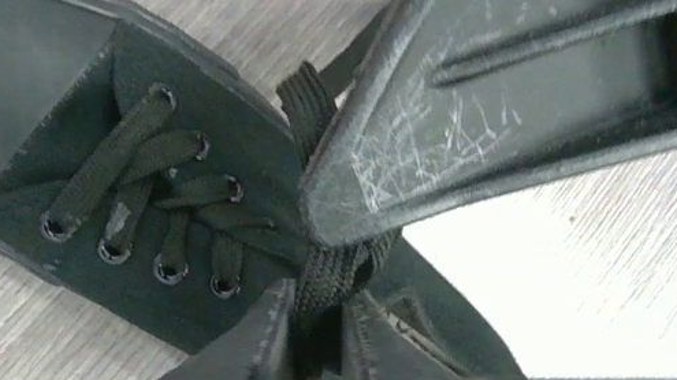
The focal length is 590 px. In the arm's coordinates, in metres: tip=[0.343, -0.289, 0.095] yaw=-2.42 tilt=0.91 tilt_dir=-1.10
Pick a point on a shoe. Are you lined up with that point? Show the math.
Shoe: pixel (93, 144)
Where the gripper would land if it went straight down: (252, 268)
Error right in the image ≈ -0.054 m
Error up in the image ≈ 0.039 m
Image right, in the arm's axes = (cos(yaw), sin(yaw)) = (cos(-2.42), sin(-2.42)) = (-0.751, -0.661)
Image up, in the arm's axes = (-sin(yaw), cos(yaw)) = (0.661, -0.751)
Move = error right × image right + error up × image up = -0.054 × (-0.751, -0.661) + 0.039 × (0.661, -0.751) = (0.066, 0.006) m
Goal = tip + move = (0.343, -0.289) + (0.066, 0.006) = (0.409, -0.283) m
Distance to move = √(0.066² + 0.006²) = 0.066 m
Lined up (within 0.02 m)? 0.066 ≥ 0.02, so no
